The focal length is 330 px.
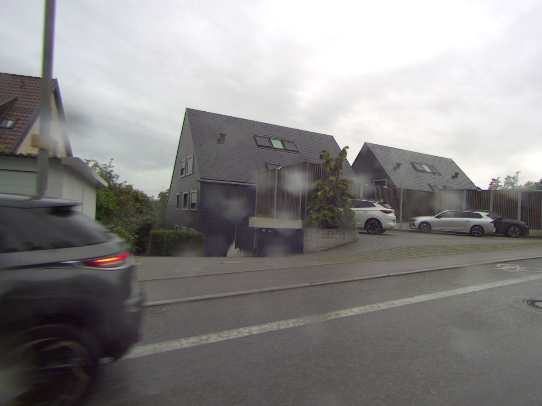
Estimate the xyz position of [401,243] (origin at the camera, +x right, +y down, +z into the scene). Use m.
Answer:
(4.57, 1.36, 11.50)

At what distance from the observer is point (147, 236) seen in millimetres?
2655

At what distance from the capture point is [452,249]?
35.6ft

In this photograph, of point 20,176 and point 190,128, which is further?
point 190,128

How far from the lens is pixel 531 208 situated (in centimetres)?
2196

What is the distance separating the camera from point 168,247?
105 inches

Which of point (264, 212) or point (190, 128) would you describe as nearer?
point (264, 212)

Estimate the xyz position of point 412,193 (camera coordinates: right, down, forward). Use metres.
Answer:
(9.86, -0.68, 22.84)

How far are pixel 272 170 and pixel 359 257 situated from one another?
7731mm

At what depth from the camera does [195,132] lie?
27.3 m

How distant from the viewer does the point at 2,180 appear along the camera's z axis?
8353mm

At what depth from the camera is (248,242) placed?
12.6 metres

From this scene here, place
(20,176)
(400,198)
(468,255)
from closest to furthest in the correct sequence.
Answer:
(20,176) < (468,255) < (400,198)

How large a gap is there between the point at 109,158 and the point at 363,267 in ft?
52.3

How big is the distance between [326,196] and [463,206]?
1478 cm

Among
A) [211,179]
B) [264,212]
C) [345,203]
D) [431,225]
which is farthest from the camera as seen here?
[211,179]

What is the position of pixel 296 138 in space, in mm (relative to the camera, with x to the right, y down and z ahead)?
(2560, -6178, 33042)

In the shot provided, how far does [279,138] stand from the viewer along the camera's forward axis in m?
31.6

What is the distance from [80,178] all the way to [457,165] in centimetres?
4694

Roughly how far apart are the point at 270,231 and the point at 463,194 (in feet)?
57.3

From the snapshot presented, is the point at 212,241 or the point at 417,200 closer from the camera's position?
the point at 212,241

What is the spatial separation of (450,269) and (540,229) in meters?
19.8

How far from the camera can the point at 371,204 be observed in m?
15.3
